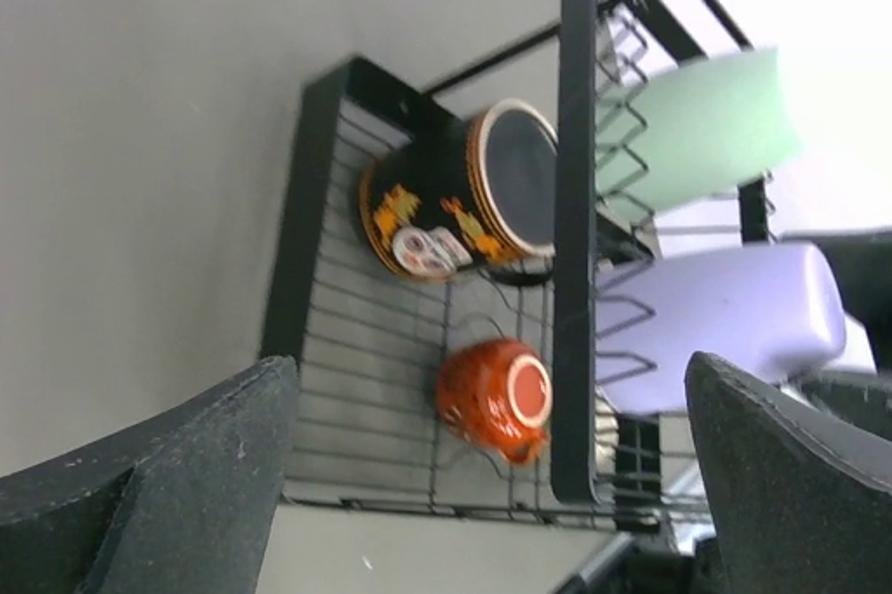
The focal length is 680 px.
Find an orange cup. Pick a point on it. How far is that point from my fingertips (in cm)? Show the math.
Where the fingertips would meet: pixel (489, 369), depth ≈ 14.9 cm
Orange cup: pixel (494, 398), depth ≈ 46.7 cm
Forward = object depth − fingertip depth = 46.7 − 14.9 = 31.8 cm
Right of the fingertips ≈ 0.6 cm
Down from the fingertips ≈ 6.1 cm
Distance = √(forward² + right² + down²) = √(31.8² + 0.6² + 6.1²) = 32.4 cm
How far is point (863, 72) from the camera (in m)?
0.76
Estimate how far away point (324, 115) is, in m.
0.43
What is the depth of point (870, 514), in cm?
7.6
